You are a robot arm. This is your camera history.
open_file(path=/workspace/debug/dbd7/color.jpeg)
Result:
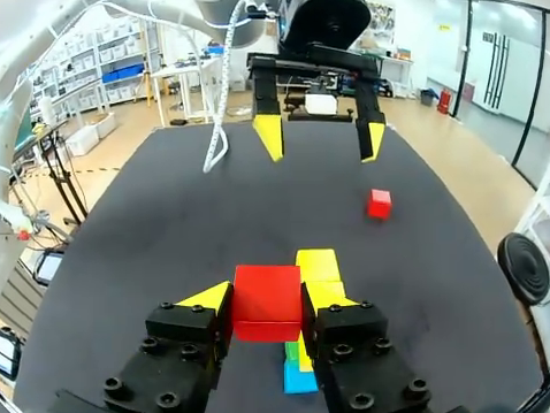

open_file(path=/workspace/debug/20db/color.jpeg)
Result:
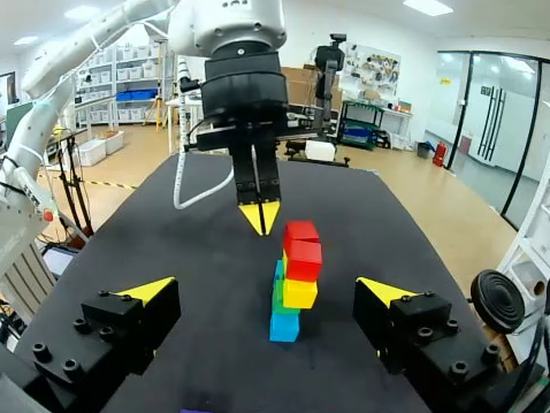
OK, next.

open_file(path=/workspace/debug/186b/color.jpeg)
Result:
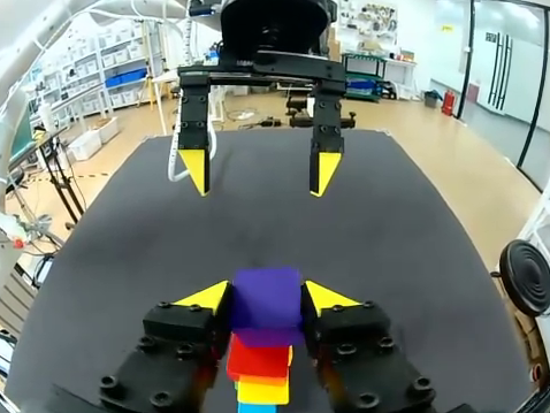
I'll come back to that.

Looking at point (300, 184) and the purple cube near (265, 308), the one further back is point (300, 184).
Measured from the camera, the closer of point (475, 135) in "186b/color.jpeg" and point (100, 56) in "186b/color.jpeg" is point (475, 135) in "186b/color.jpeg".
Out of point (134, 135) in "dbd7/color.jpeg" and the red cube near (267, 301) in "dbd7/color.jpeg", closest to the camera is the red cube near (267, 301) in "dbd7/color.jpeg".
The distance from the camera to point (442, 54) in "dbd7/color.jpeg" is 10 ft.
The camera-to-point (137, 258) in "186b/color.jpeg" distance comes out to 1 ft.
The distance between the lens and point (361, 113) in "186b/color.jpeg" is 10 ft.
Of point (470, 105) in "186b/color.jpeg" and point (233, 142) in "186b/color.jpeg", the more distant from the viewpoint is point (470, 105) in "186b/color.jpeg".
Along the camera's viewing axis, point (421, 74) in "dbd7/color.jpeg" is 12 ft out.
